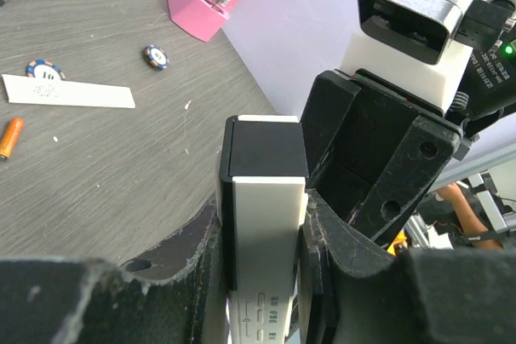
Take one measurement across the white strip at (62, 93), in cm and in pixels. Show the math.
Actual size ≈ 14.8 cm
Edges: (6, 88), (134, 101)
Size in pixels = √((134 − 6)² + (101 − 88)²) = 129 px
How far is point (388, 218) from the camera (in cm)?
17.4
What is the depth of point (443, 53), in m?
0.16
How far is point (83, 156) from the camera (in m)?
0.39
